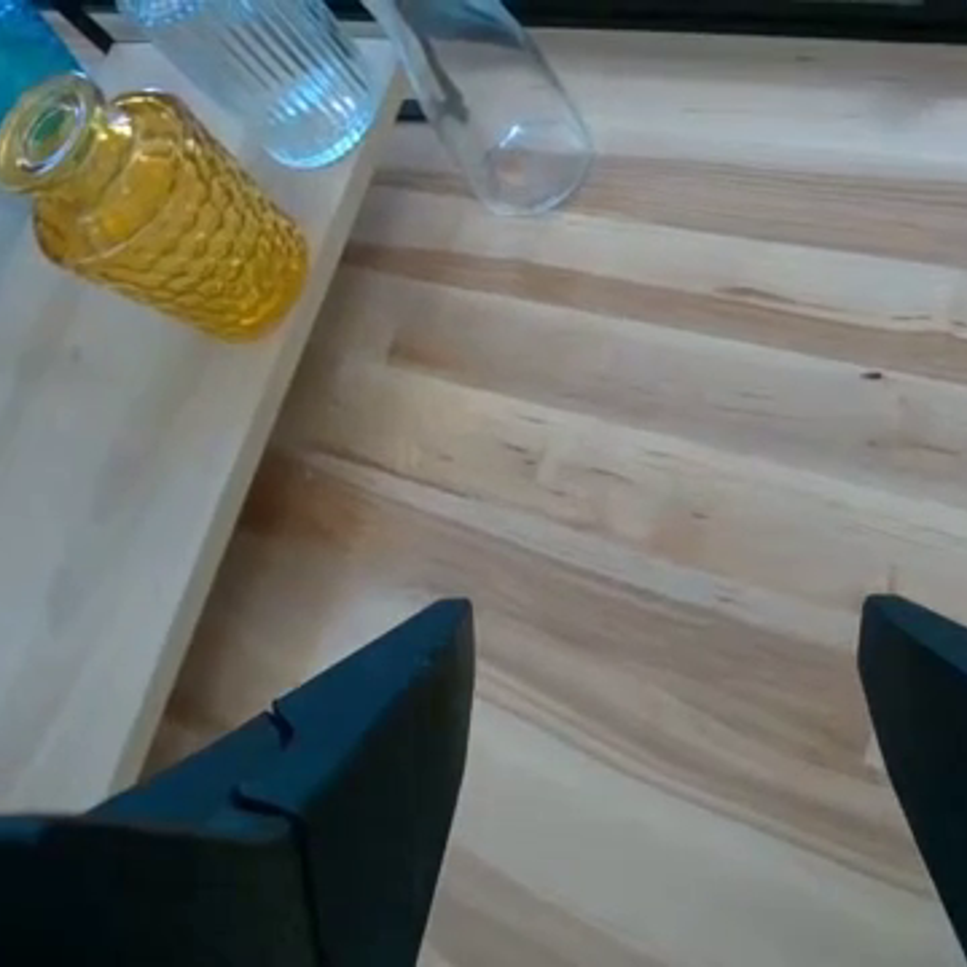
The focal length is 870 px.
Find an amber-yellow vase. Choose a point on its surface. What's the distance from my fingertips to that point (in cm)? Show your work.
Where the fingertips would meet: pixel (682, 632), depth ≈ 10.9 cm
Amber-yellow vase: pixel (159, 224), depth ≈ 29.8 cm
Ahead = object depth − fingertip depth = 29.8 − 10.9 = 18.9 cm
Right of the fingertips ≈ -16.2 cm
Down from the fingertips ≈ -10.8 cm
Distance = √(ahead² + right² + down²) = √(18.9² + (-16.2)² + (-10.8)²) = 27.1 cm
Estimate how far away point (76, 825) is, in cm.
3.6
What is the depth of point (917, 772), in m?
0.092
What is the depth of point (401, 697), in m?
0.076
